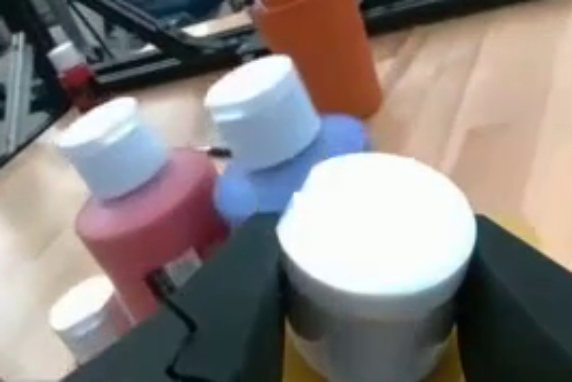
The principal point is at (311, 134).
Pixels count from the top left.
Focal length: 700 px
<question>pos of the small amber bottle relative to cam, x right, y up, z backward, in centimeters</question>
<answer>(0.9, -1.4, -9.4)</answer>
